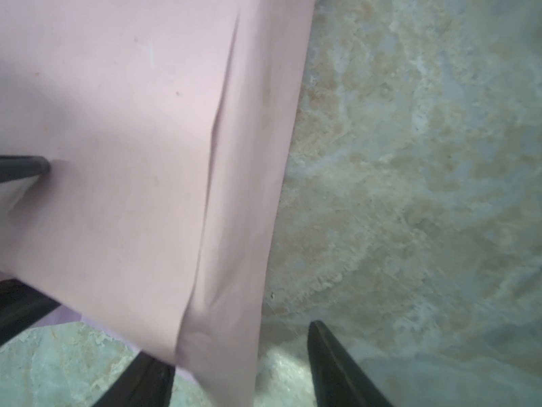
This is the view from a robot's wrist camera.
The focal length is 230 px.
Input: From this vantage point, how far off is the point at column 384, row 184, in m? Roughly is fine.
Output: 0.12 m
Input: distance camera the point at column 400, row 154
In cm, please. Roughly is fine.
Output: 12 cm
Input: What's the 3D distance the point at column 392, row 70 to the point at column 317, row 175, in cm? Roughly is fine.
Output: 6 cm
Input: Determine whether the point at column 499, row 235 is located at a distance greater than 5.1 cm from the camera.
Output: Yes
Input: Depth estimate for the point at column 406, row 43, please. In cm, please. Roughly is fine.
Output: 13 cm
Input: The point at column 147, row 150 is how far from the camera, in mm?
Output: 69 mm
